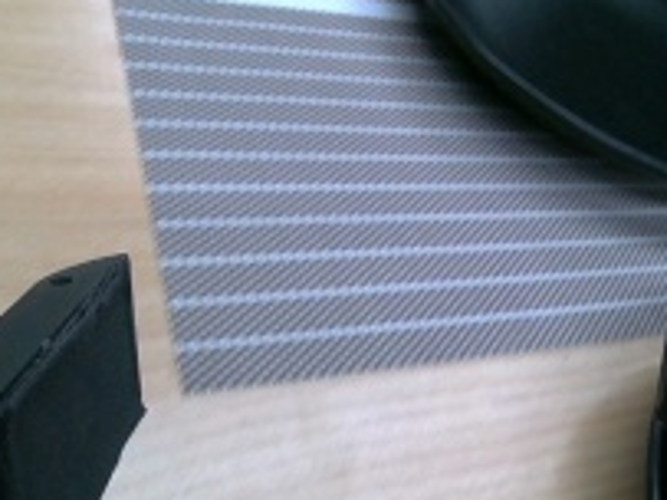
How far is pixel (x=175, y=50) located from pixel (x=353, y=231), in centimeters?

8.8

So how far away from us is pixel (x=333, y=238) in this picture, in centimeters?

21.6

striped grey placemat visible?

Yep.

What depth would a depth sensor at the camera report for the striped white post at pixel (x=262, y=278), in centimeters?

Not in this picture.

